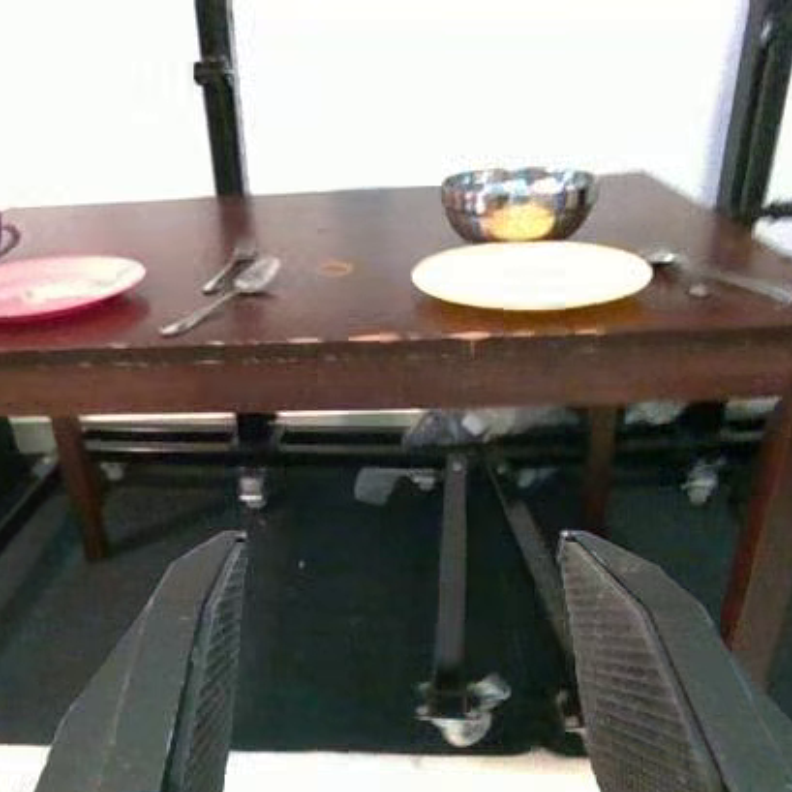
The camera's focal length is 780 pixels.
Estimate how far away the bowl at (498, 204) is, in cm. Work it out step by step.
Actual size ~ 13.9 cm
Edges: (444, 204), (593, 204)
Apparent size = 593 - 444 = 149 px
Distance from the camera = focal length * actual size / apparent size = 780 * 13.9 / 149 = 72.8 cm
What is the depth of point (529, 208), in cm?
71.7
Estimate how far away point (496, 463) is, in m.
1.397
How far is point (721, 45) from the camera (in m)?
1.107
